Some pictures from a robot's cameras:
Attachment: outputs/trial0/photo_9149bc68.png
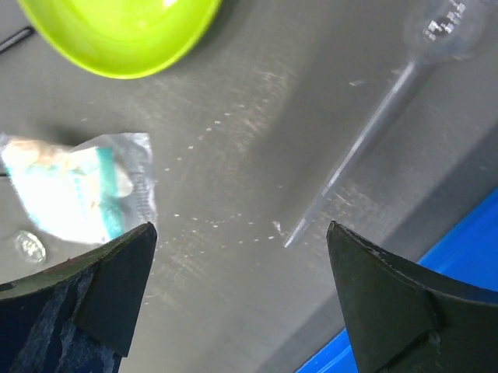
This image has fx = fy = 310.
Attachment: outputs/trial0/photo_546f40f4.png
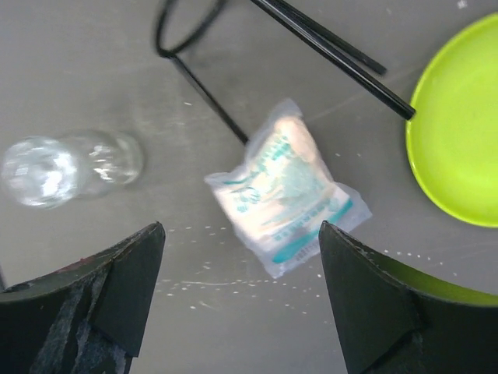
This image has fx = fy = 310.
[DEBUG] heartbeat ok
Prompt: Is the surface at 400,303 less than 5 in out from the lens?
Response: yes

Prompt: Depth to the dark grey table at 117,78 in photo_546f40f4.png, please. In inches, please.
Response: 9.0

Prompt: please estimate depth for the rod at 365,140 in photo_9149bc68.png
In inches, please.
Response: 7.0

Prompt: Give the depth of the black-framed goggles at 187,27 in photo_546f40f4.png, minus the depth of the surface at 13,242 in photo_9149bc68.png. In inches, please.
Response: -4.0

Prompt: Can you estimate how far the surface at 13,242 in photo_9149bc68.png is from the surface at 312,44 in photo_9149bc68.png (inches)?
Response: 14.0

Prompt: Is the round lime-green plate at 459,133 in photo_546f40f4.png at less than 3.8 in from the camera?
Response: no

